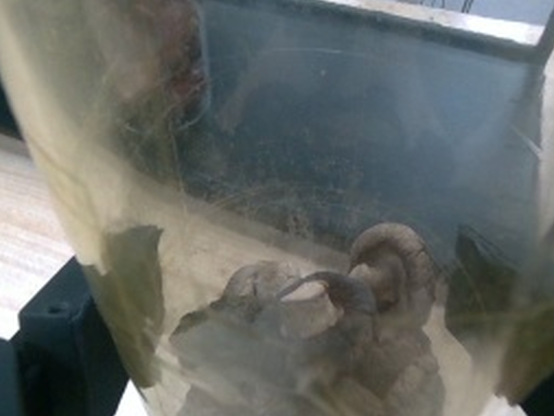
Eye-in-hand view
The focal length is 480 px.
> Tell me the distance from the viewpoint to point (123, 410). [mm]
143
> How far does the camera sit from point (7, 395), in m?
0.056
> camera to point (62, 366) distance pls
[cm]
6.9
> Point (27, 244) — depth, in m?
0.190
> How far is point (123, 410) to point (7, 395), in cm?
9.6
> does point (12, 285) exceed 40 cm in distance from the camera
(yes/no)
No.
